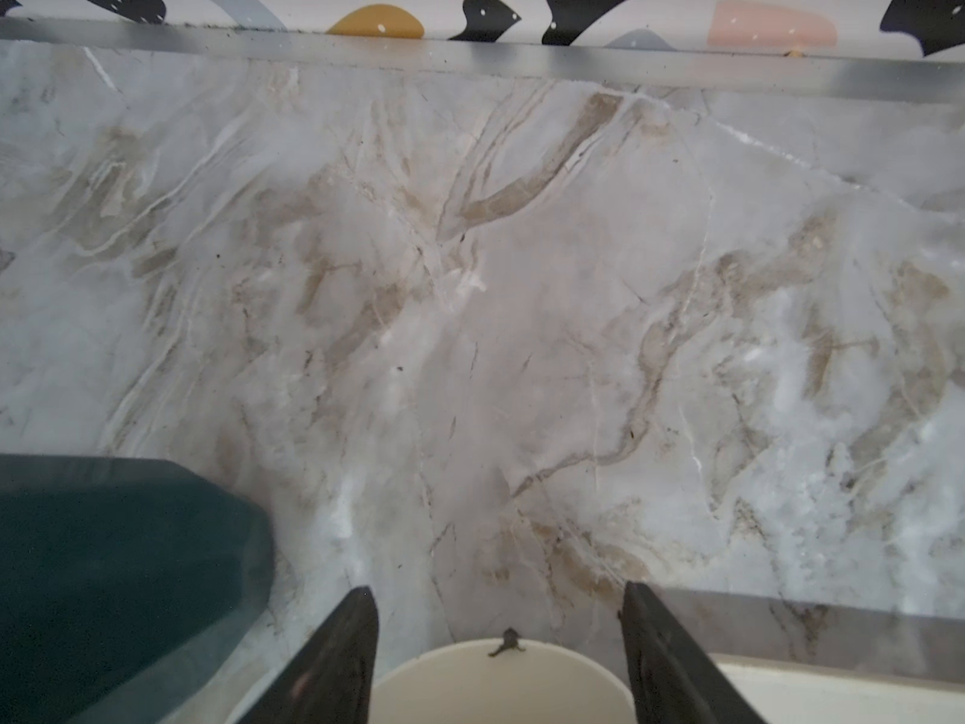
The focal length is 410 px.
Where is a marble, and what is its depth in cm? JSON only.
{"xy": [561, 340], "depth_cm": 15.7}
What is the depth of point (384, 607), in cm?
14.9
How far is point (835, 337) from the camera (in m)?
0.148
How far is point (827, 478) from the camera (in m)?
0.142
